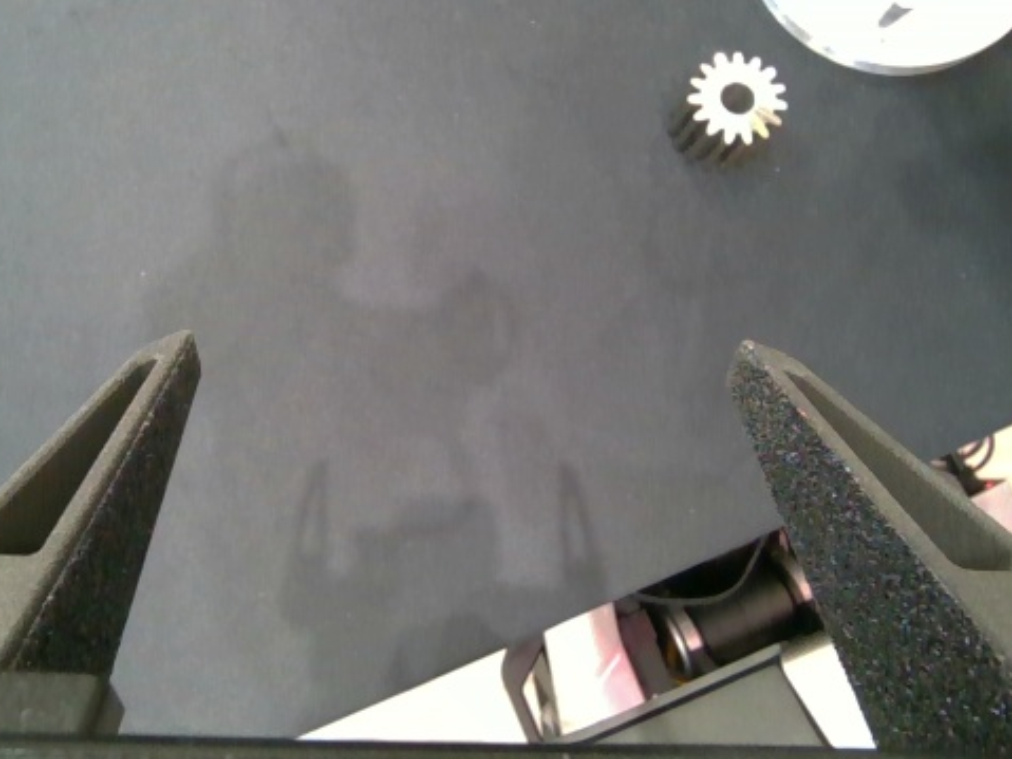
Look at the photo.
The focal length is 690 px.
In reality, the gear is 3.5 cm wide.
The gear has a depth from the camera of 30.4 cm.
